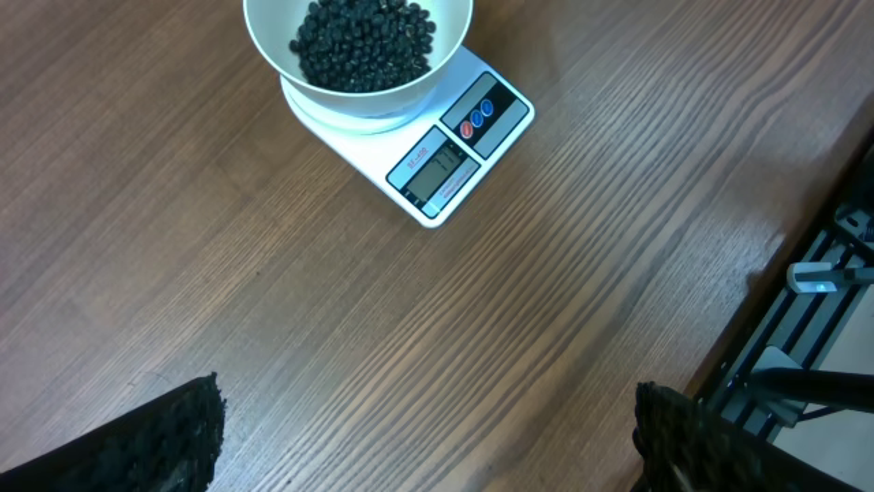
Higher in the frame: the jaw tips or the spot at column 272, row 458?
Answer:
In the frame, the jaw tips appear higher than the spot at column 272, row 458.
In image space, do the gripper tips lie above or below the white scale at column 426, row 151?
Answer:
In the picture, the gripper tips are below the white scale at column 426, row 151.
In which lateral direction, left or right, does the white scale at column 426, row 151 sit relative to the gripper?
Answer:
I'd say left.
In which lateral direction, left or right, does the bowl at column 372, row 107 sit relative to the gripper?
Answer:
I'd say left.
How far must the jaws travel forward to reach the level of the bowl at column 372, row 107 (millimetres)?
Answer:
269 millimetres from the fingertips.
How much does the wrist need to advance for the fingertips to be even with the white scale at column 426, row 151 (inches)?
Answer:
Looks like 12.2 inches.
